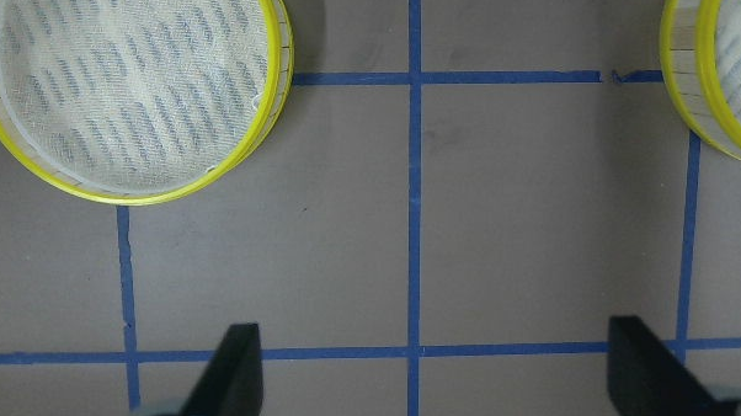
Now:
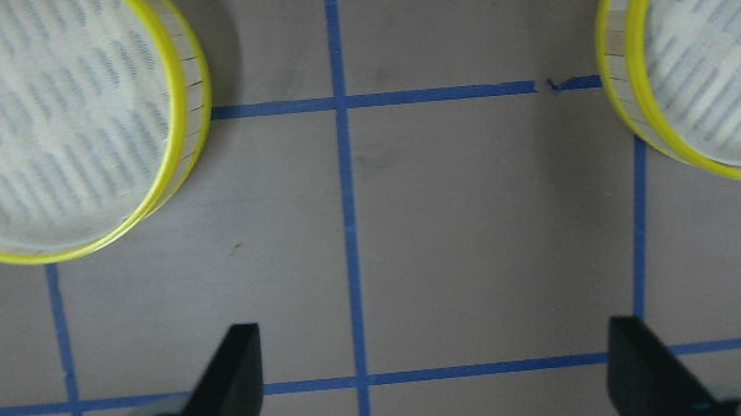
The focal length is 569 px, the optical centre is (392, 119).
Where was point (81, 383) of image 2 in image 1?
[140, 333]
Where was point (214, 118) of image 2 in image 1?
[294, 84]
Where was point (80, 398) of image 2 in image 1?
[137, 348]
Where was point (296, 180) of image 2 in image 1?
[366, 149]
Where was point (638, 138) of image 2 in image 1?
[693, 133]
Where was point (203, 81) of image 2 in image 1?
[289, 47]
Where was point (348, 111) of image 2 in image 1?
[422, 87]
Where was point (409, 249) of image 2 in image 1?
[468, 224]
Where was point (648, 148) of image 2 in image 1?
[702, 143]
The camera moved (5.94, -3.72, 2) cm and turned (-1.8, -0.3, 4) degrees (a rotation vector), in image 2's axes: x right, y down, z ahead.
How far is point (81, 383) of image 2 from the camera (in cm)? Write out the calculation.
Same point in image 1: (140, 333)
Lens distortion: small
Without the rotation = (140, 333) rotated by (1.8, 0.3, -4) degrees = (161, 329)
Shift in x = 161 - 81 = 80 px
Pixels from centre = 161 - 392 = -231 px
Depth = (focal length * move right - pixels from centre * move ahead) / shift = (569 * 5.94 - (-231) * 2) / 80 = (3379.86 - (-462)) / 80 = 3841.86 / 80 = 48.0 cm
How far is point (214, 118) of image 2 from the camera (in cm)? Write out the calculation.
Same point in image 1: (294, 84)
Lens distortion: small
Without the rotation = (294, 84) rotated by (1.8, 0.3, -4) degrees = (294, 73)
Shift in x = 294 - 214 = 80 px
Pixels from centre = 294 - 392 = -98 px
Depth = (focal length * move right - pixels from centre * move ahead) / shift = (569 * 5.94 - (-98) * 2) / 80 = (3379.86 - (-196)) / 80 = 3575.86 / 80 = 44.7 cm
